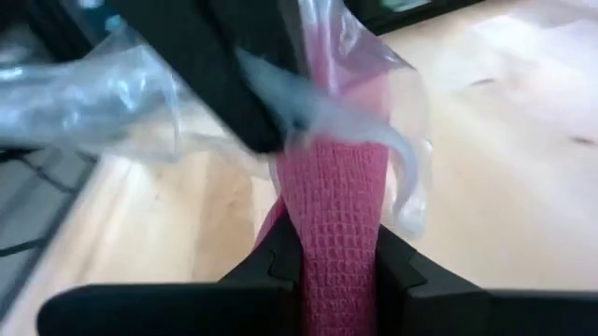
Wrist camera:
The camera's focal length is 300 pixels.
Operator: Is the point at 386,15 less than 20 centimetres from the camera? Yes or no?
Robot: no
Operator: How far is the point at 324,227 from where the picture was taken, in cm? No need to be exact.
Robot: 7 centimetres
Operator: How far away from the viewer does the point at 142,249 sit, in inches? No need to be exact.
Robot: 9 inches
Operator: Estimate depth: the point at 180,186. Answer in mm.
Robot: 262 millimetres
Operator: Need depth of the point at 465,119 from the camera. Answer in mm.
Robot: 224 millimetres
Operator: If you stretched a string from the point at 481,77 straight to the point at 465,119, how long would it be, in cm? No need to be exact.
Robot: 6 centimetres
